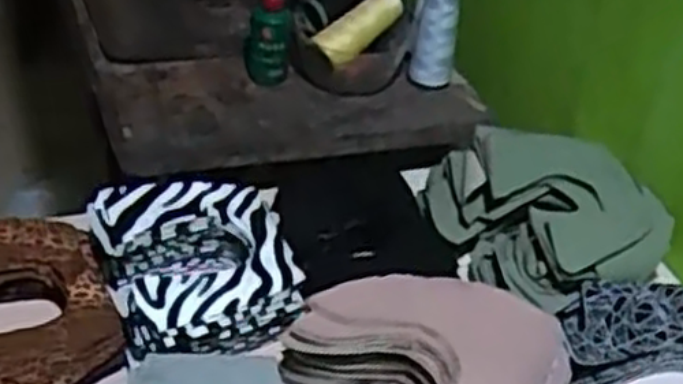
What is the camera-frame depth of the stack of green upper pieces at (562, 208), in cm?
83.2
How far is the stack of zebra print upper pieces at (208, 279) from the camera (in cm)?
76.4
